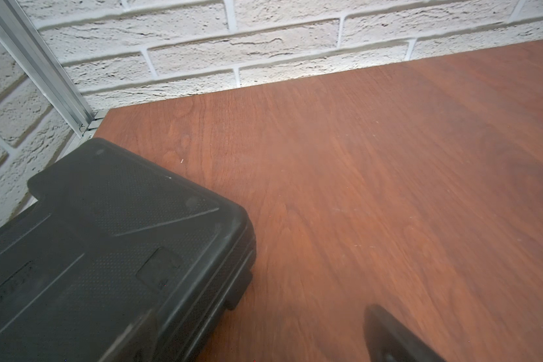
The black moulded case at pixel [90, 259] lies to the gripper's left.
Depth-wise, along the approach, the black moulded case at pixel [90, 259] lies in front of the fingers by 39 millimetres.
